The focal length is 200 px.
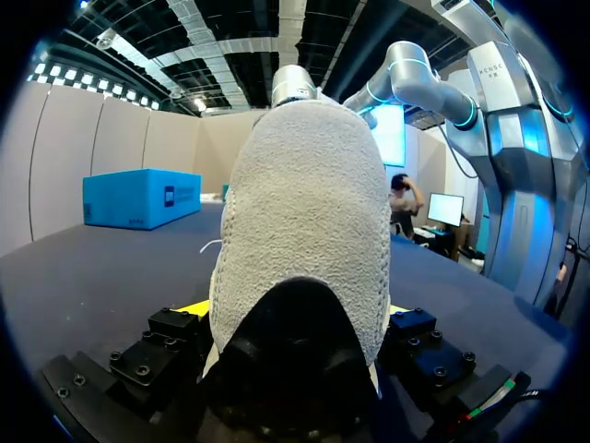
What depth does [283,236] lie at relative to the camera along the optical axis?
63mm

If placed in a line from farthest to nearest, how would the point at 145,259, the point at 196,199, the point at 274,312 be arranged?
the point at 196,199, the point at 145,259, the point at 274,312

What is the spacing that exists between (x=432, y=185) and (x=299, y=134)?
3.043 metres

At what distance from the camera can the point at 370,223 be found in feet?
0.216

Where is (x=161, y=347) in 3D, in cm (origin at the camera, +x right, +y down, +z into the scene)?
(-4.9, 4.5, 5.0)

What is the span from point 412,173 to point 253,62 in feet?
14.149

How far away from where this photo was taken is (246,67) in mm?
3603

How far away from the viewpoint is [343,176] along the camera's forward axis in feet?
0.221

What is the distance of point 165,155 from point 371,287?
279.1 centimetres

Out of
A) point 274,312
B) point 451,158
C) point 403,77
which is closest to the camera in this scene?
point 274,312

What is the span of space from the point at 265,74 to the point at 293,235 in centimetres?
556.6

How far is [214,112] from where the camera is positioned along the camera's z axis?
501.1 centimetres

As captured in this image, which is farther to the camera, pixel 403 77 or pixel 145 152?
pixel 145 152

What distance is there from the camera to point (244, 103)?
4829mm

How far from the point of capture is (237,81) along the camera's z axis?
3875 mm

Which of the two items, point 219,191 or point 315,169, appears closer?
point 315,169

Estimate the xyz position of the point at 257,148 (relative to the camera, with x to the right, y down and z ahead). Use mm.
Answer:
(-14, -30, 71)

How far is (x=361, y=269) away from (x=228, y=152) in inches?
105.93

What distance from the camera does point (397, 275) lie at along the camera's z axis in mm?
238

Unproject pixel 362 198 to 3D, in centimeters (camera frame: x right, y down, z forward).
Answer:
(2.5, -1.0, 6.7)

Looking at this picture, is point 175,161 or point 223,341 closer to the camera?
point 223,341

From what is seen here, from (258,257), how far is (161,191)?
474 mm

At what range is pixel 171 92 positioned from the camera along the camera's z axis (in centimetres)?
382.0
